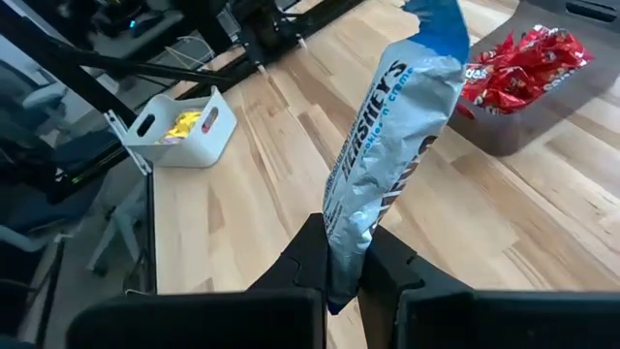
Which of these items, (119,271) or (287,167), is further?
(119,271)

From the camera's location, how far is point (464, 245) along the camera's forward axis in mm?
334

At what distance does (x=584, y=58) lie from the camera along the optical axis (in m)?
0.337

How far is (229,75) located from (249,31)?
0.105 meters

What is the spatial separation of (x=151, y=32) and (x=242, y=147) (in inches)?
27.58

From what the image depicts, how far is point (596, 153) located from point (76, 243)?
263.3 centimetres

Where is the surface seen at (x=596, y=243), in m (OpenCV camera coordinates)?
(0.260, 0.065, 0.289)

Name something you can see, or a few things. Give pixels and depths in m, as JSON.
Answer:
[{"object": "blue-and-white candy packet", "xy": [388, 145], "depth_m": 0.077}]

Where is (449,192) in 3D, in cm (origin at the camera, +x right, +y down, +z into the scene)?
(15.9, 2.2, 37.3)

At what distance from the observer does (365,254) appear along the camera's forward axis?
0.264 ft

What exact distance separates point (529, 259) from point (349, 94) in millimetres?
358

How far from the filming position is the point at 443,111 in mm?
73

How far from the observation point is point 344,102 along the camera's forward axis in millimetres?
537

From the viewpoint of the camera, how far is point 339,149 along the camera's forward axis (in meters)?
0.481

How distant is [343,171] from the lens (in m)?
0.088

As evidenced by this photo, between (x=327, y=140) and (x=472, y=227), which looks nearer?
(x=472, y=227)

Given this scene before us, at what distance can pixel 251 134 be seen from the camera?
0.590 meters
